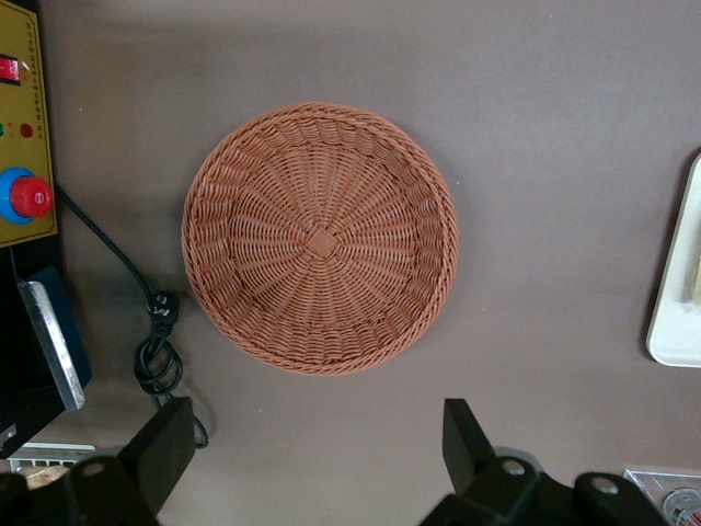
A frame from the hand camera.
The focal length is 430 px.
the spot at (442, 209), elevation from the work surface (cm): 6
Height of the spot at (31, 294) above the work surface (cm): 10
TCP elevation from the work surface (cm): 35
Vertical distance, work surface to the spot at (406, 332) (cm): 5
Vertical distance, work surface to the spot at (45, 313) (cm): 9
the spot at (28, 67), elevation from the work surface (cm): 3
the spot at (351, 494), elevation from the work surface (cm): 0
